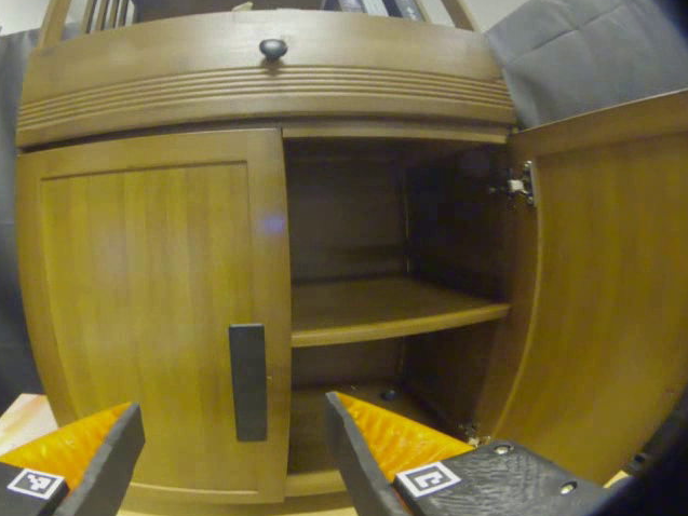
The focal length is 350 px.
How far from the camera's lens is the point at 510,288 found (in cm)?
42.2

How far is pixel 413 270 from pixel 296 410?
0.41 metres

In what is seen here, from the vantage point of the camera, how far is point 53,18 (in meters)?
0.23

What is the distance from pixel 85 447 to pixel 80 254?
0.27 m

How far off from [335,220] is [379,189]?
0.13 meters

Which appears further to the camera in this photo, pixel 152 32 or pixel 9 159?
pixel 9 159

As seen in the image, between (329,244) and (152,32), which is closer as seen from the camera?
(152,32)

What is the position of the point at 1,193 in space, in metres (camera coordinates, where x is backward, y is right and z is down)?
(-0.577, -0.921, -0.191)

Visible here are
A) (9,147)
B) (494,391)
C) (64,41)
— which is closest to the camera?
(64,41)

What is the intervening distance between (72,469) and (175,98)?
35.2 cm

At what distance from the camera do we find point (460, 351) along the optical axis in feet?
1.80

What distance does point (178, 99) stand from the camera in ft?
0.92

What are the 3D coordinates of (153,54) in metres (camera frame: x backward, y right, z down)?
(-0.266, -0.185, -0.251)

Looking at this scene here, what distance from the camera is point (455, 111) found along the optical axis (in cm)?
35.9

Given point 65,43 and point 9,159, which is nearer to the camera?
point 65,43

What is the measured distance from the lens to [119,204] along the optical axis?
0.906 ft

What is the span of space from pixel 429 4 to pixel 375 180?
435 millimetres

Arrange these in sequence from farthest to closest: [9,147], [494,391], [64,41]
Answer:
[9,147], [494,391], [64,41]

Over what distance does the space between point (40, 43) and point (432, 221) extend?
72.0 centimetres

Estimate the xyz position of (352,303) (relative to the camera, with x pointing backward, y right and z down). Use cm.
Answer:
(-50.7, 1.5, 7.6)

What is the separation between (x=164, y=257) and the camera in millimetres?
297

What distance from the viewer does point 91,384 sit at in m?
0.29

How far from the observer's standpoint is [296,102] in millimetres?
313
